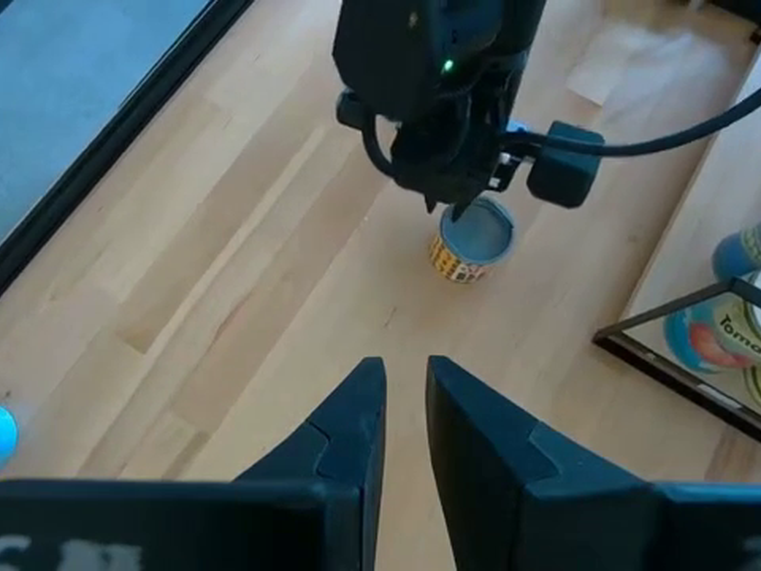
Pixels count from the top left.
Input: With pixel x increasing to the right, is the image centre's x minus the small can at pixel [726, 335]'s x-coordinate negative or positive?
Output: Negative
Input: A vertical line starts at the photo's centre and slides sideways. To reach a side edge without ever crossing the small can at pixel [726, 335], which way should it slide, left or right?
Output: Left
